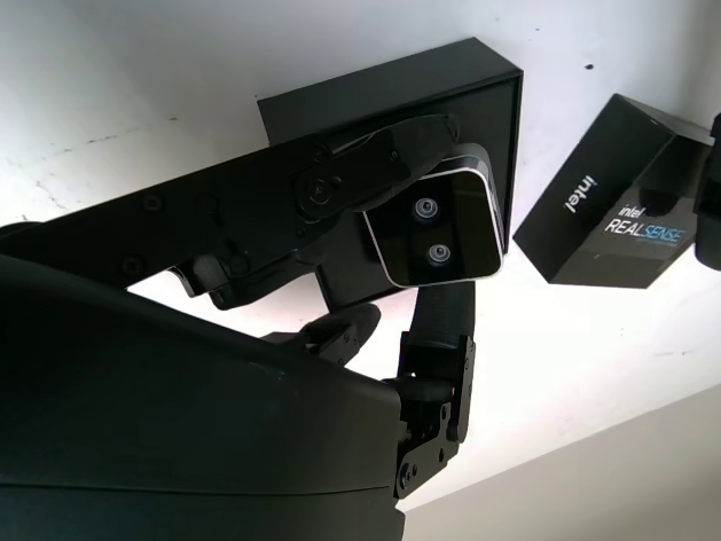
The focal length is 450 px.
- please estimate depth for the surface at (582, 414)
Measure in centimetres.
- 46.9 cm
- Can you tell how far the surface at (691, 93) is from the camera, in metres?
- 0.214 m
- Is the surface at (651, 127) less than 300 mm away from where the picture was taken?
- yes
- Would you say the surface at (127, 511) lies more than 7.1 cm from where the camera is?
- no
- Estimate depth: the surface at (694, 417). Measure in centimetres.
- 55.9 cm
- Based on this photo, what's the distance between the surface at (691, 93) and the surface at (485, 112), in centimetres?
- 13.9 cm
